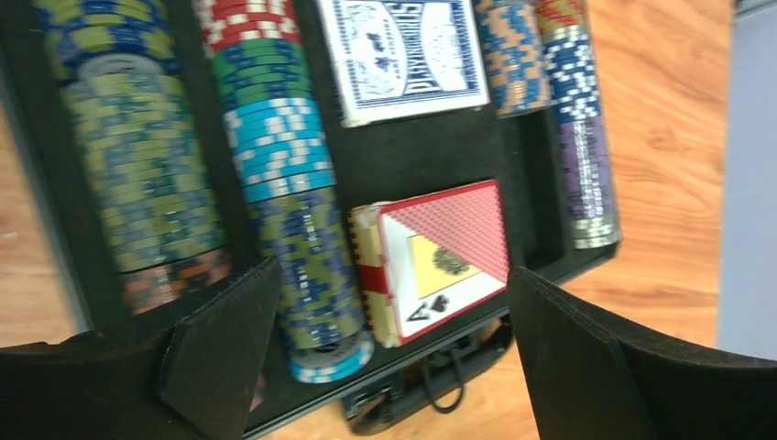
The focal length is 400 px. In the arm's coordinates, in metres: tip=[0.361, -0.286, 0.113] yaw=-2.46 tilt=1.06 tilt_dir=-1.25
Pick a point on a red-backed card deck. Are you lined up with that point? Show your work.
Red-backed card deck: at (430, 245)
Where the gripper would land if it went straight down: (352, 269)
Offset right in the image ~ 0.043 m
Offset up in the image ~ 0.012 m
Image right, in the arm's axes = (cos(yaw), sin(yaw)) = (cos(-2.46), sin(-2.46)) = (-0.777, -0.630)
Image up, in the arm's axes = (-sin(yaw), cos(yaw)) = (0.630, -0.777)
Move = offset right * image right + offset up * image up = 0.043 * (-0.777, -0.630) + 0.012 * (0.630, -0.777) = (-0.026, -0.036) m
New position = tip + move = (0.361, -0.286) + (-0.026, -0.036) = (0.335, -0.322) m
Length of the move = sqrt((-0.026)**2 + (-0.036)**2) = 0.044 m
Lined up (within 0.02 m)? 0.044 >= 0.02, so no
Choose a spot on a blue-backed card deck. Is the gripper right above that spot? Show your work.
Blue-backed card deck: at (403, 43)
Where the gripper would land if it went straight down: (352, 269)
Offset right in the image ~ 0.024 m
Offset up in the image ~ 0.114 m
Image right, in the arm's axes = (cos(yaw), sin(yaw)) = (cos(-2.46), sin(-2.46)) = (-0.777, -0.630)
Image up, in the arm's axes = (-sin(yaw), cos(yaw)) = (0.630, -0.777)
Move = offset right * image right + offset up * image up = 0.024 * (-0.777, -0.630) + 0.114 * (0.630, -0.777) = (0.053, -0.104) m
New position = tip + move = (0.361, -0.286) + (0.053, -0.104) = (0.414, -0.390) m
Length of the move = sqrt(0.053**2 + (-0.104)**2) = 0.117 m
Lined up (within 0.02 m)? 0.117 >= 0.02, so no
